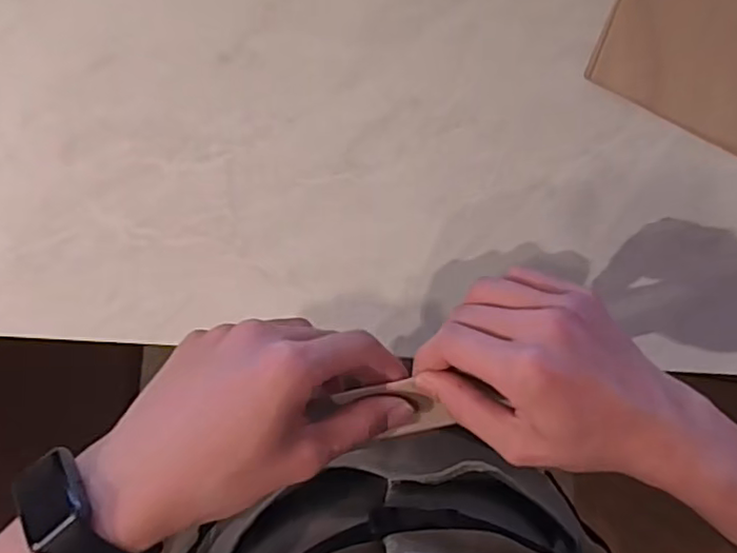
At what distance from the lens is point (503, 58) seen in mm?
549

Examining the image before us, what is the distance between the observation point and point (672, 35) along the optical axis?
1.758 ft

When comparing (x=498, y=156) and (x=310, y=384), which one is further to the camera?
(x=498, y=156)

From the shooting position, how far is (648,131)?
0.534m

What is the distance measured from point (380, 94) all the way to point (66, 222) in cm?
26.7

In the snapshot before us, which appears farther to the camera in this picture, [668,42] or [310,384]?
[668,42]

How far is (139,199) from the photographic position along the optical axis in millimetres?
540

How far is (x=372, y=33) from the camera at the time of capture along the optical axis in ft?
1.816

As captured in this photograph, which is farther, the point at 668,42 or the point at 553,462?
the point at 668,42

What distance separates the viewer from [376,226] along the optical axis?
535 millimetres

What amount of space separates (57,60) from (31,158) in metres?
0.079

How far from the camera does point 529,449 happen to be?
306 millimetres

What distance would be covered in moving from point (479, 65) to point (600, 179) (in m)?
0.144

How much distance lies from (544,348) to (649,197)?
0.315 m

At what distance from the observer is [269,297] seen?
52.8 cm

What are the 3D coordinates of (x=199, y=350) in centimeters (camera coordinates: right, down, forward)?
(-7.8, 3.6, 32.3)

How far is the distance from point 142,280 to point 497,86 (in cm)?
33.1

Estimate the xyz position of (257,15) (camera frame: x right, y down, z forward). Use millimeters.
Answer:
(-85, -214, 555)

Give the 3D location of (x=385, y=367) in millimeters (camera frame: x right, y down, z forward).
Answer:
(12, 48, 337)

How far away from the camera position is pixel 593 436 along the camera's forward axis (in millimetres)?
294

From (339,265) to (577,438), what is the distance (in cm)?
28.1
